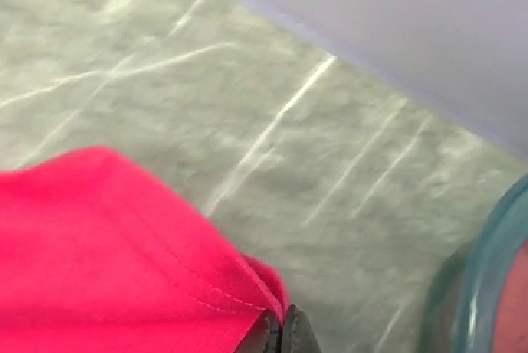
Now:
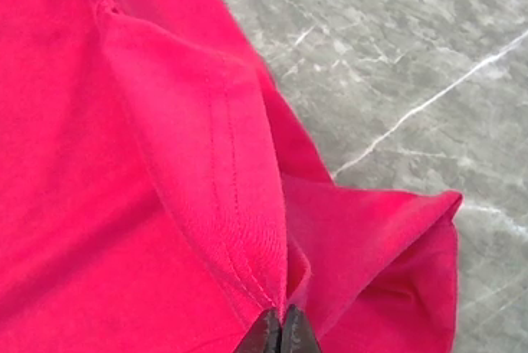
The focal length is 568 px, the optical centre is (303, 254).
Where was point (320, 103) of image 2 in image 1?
out of view
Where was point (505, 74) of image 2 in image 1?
hidden
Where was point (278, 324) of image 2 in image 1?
on the gripper
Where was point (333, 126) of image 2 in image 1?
out of view
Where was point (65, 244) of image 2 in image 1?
out of view
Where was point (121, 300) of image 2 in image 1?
out of view
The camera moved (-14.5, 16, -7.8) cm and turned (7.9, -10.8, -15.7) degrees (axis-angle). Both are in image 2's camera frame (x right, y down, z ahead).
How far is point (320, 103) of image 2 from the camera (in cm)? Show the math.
Same point in image 1: out of view, so can't triangulate
Estimated depth ≈ 32.6 cm
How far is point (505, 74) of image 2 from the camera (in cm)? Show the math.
Same point in image 1: hidden, so can't triangulate
Estimated depth ≈ 34.6 cm
